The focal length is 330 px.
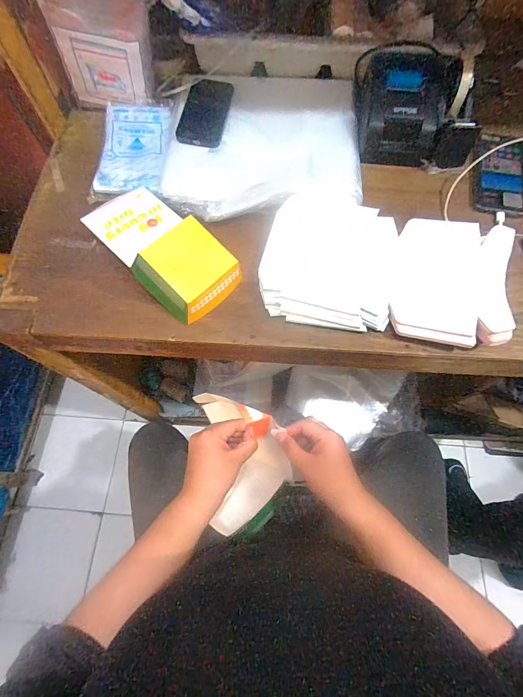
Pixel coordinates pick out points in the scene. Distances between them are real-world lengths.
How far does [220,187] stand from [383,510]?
19.48 inches

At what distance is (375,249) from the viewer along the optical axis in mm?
481

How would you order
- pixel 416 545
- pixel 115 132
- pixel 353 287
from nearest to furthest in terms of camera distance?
pixel 416 545 < pixel 353 287 < pixel 115 132

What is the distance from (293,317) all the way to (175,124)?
15.41 inches

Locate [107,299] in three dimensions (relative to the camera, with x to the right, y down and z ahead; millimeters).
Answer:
(-217, -69, 471)

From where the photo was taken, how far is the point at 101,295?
1.556 ft

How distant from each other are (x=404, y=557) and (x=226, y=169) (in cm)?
57.0

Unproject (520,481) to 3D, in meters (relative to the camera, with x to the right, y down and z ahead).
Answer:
(0.805, 0.415, 1.038)

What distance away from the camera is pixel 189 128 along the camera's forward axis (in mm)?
540

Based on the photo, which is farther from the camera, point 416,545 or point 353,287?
point 353,287

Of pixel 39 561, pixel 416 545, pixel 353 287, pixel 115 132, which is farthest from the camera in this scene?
pixel 39 561

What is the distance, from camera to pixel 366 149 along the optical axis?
0.530 metres

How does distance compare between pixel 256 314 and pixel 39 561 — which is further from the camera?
pixel 39 561

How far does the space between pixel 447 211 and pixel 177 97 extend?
493mm

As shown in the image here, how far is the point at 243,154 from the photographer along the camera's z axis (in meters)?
0.535

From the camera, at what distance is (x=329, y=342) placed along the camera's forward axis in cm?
44.8

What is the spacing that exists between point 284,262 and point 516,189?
38.4cm

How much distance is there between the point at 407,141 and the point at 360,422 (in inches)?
22.78

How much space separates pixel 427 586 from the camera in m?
0.332

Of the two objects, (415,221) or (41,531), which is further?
(41,531)

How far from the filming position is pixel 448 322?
1.387ft

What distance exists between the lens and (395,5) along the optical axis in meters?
0.565

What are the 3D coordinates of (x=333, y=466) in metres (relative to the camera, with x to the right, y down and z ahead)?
(0.084, 0.138, 0.390)
